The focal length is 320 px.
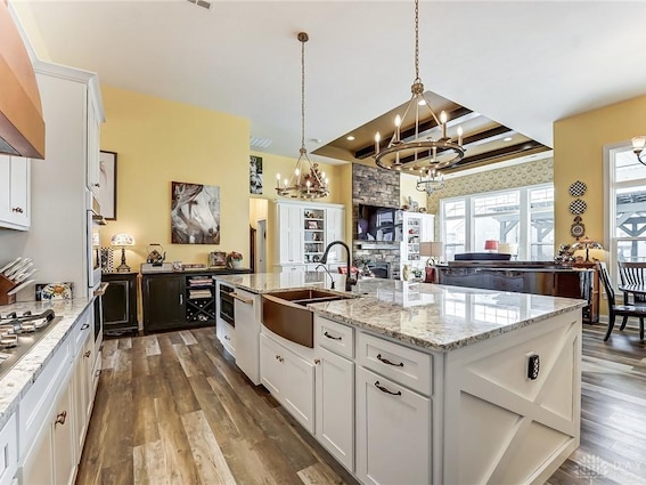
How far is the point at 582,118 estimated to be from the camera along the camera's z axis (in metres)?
5.18

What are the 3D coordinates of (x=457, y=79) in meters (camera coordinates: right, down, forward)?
(1.80, -2.18, 4.20)

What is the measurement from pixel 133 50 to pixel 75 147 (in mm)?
2214

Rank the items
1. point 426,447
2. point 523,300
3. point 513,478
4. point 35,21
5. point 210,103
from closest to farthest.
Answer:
point 426,447
point 513,478
point 523,300
point 35,21
point 210,103

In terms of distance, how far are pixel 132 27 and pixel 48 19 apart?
0.78 metres

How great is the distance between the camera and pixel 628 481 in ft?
5.14

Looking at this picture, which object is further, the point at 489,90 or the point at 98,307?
the point at 489,90

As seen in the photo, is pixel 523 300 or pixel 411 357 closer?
pixel 411 357

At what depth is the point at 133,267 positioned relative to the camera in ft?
15.8

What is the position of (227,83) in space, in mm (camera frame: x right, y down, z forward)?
(-1312, -2189, 4483)

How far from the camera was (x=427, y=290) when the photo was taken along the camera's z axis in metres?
2.53

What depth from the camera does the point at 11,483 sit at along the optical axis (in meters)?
0.87

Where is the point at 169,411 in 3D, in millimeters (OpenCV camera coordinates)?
(-1117, 1232, 2386)

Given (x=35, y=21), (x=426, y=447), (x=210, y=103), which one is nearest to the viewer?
(x=426, y=447)

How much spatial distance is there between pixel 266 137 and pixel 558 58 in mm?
4817

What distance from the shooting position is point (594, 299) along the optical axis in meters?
4.82

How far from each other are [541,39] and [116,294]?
5.87m

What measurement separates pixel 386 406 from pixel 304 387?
75 cm

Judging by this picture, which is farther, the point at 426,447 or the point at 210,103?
the point at 210,103

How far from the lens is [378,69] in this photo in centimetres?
402

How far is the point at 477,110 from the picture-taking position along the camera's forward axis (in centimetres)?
503

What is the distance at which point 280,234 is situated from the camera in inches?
286

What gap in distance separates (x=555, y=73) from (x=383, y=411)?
480 cm
